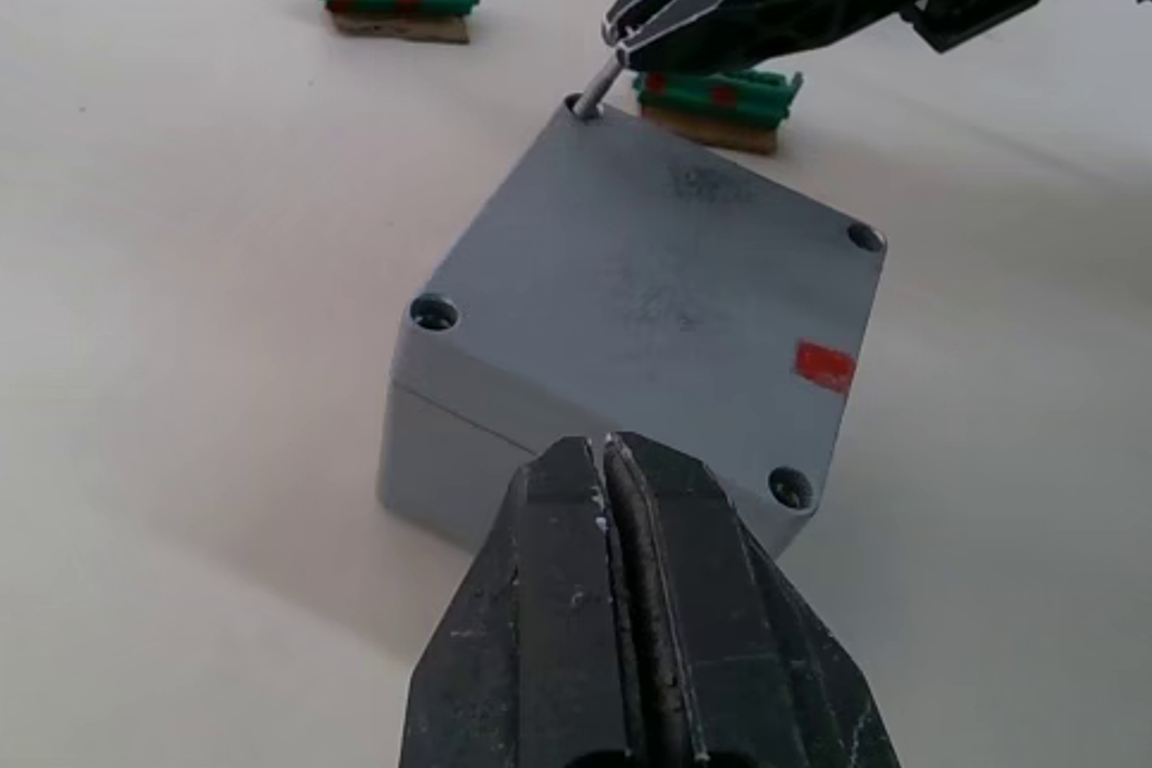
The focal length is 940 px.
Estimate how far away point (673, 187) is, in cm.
18.4
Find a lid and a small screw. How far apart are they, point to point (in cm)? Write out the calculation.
Lid: pixel (666, 285), depth: about 16.8 cm
Small screw: pixel (595, 94), depth: about 18.9 cm
Difference in the image plane: about 4.2 cm
Depth difference = 18.9 - 16.8 = 2.1 cm
Total distance = sqrt(difference in the image plane^2 + depth difference^2) = sqrt(4.2^2 + 2.1^2) = 4.7 cm
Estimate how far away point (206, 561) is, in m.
0.179
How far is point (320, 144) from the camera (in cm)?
25.2
